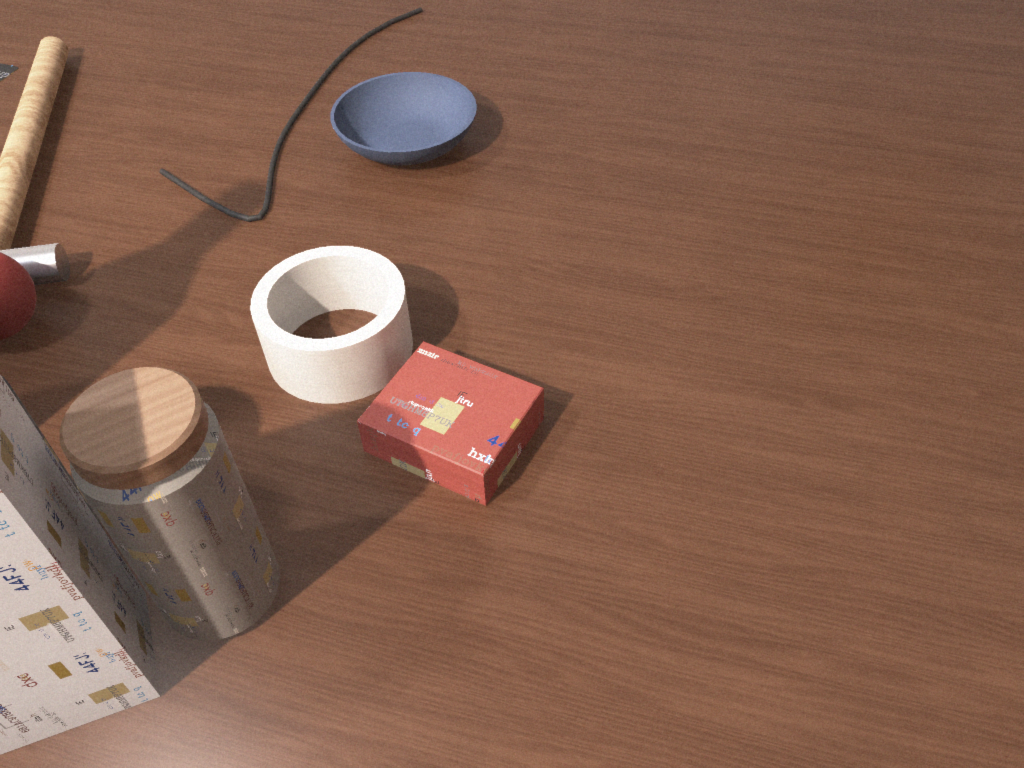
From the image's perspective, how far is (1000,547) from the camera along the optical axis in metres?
0.492

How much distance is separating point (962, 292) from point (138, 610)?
553 mm

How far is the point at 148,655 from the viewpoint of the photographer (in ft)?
1.476

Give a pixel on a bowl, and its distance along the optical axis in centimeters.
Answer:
(404,117), 77.8 centimeters

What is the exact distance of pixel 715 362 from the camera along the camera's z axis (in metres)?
0.587

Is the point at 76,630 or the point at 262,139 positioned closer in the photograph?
the point at 76,630

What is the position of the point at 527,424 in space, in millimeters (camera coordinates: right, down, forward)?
(9, 24, 534)

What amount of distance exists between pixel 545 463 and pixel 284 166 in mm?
367

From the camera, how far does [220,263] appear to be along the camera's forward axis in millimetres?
665

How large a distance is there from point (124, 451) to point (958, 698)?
1.301ft

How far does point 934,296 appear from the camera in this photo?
0.622m

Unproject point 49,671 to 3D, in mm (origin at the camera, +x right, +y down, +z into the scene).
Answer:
(-203, 126, 400)

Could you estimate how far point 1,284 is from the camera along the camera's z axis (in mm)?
585

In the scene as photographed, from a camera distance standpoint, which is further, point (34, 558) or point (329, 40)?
point (329, 40)

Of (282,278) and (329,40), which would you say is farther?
(329,40)

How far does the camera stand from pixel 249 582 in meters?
0.447

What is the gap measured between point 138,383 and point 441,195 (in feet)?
1.218

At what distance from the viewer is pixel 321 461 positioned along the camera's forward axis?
1.780 feet

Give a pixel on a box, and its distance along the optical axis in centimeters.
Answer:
(452, 421), 52.1 centimeters
